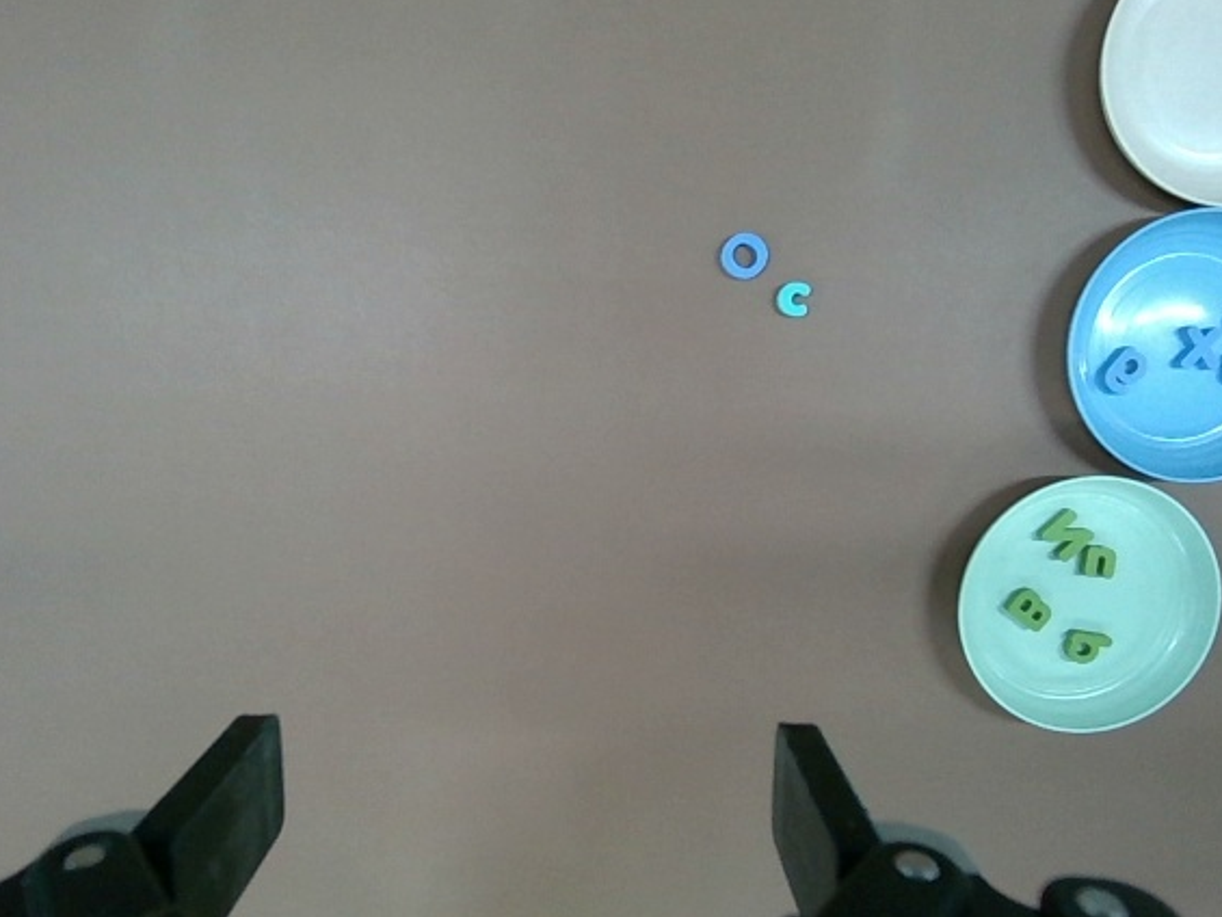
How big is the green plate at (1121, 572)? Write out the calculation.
True span ≈ 19.9 cm
Edge pixels: (995, 699), (1185, 509)
Span in pixels = √((1185 − 995)² + (699 − 509)²) = 269 px
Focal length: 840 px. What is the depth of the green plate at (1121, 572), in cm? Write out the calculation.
Depth = focal length × true span / span in pixels = 840 × 19.9 / 269 = 62.1 cm
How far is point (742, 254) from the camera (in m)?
0.614
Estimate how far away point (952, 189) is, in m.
0.612
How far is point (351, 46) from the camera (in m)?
0.599
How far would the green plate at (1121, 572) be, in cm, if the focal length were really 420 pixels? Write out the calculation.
Depth = focal length × true span / span in pixels = 420 × 19.9 / 269 = 31.1 cm
